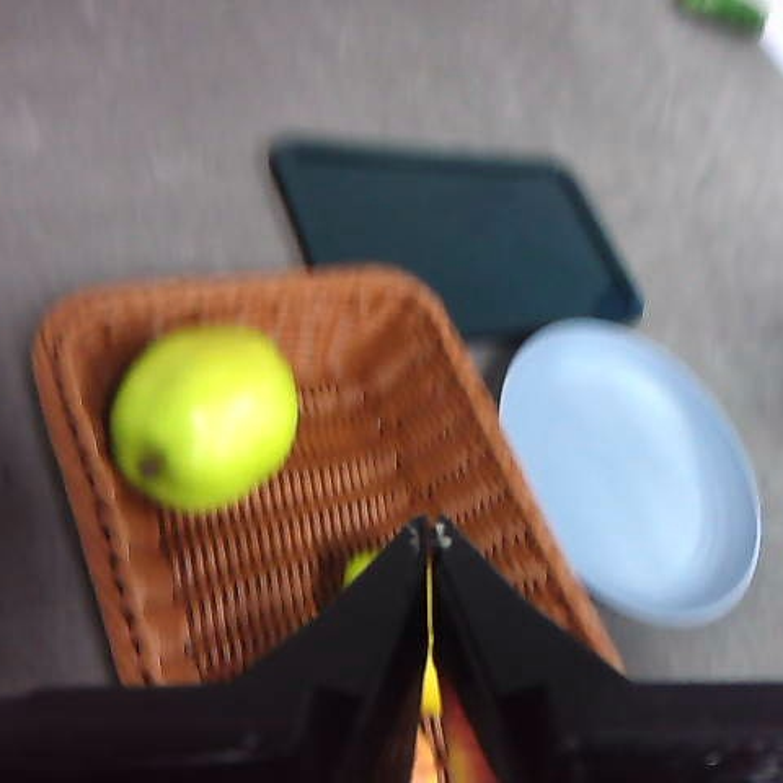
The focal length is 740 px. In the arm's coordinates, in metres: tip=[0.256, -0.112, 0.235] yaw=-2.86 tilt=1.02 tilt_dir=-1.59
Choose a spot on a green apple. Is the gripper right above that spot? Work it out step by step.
Green apple: pixel (203, 416)
Where the gripper would land: (191, 746)
Error right in the image: about -0.029 m
Error up in the image: about 0.101 m
Image right, in the arm's axes = (cos(yaw), sin(yaw)) = (cos(-2.86), sin(-2.86)) = (-0.961, -0.278)
Image up, in the arm's axes = (-sin(yaw), cos(yaw)) = (0.278, -0.961)
Move = error right * image right + error up * image up = -0.029 * (-0.961, -0.278) + 0.101 * (0.278, -0.961) = (0.056, -0.089) m
New position = tip + move = (0.256, -0.112) + (0.056, -0.089) = (0.312, -0.201) m
Distance to move = sqrt(0.056^2 + (-0.089)^2) = 0.105 m
Lined up (within 0.02 m)? 0.105 >= 0.02, so no
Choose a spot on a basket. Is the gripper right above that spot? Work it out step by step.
Basket: pixel (387, 424)
Where the gripper would land: (191, 746)
Error right in the image: about 0.074 m
Error up in the image: about 0.162 m
Image right, in the arm's axes = (cos(yaw), sin(yaw)) = (cos(-2.86), sin(-2.86)) = (-0.961, -0.278)
Image up, in the arm's axes = (-sin(yaw), cos(yaw)) = (0.278, -0.961)
Move = error right * image right + error up * image up = 0.074 * (-0.961, -0.278) + 0.162 * (0.278, -0.961) = (-0.026, -0.176) m
New position = tip + move = (0.256, -0.112) + (-0.026, -0.176) = (0.230, -0.288) m
Distance to move = sqrt((-0.026)^2 + (-0.176)^2) = 0.178 m
Lined up (within 0.02 m)? 0.178 >= 0.02, so no
